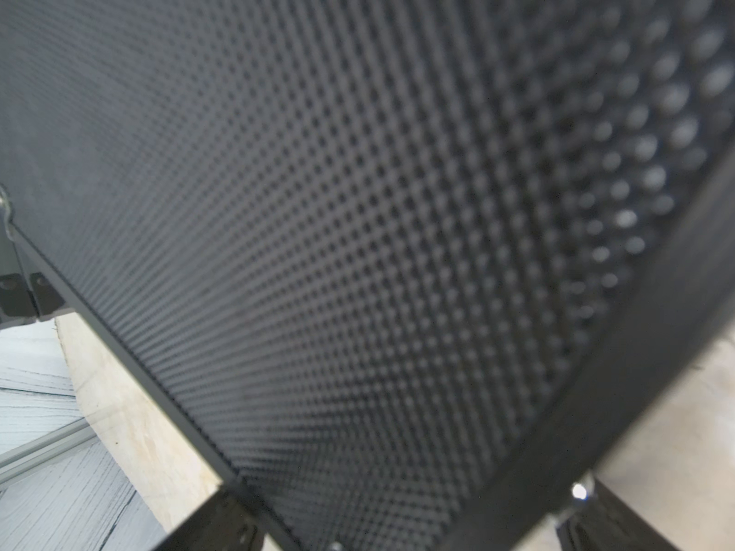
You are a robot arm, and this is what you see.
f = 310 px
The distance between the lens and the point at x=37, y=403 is 52.2 cm.
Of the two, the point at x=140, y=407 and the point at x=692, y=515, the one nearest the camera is the point at x=692, y=515.
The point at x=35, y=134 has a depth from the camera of 9.6 cm.
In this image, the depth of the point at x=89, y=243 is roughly 9.6 cm.
